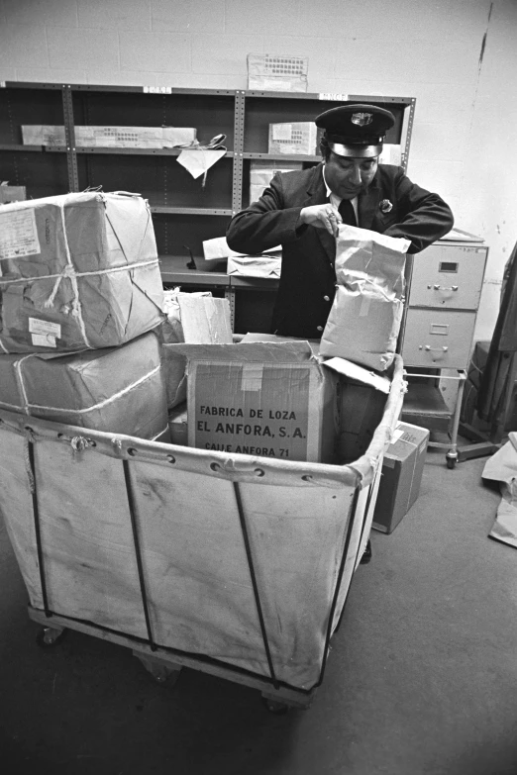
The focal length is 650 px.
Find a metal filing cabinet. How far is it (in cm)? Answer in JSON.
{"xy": [440, 332], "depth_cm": 331.8}
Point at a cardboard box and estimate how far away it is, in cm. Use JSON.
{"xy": [111, 136], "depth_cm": 350.2}
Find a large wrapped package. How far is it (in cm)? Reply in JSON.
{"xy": [366, 298], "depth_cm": 184.9}
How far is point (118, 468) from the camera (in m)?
1.673
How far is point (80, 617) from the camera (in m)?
1.940
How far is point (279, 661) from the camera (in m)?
1.749
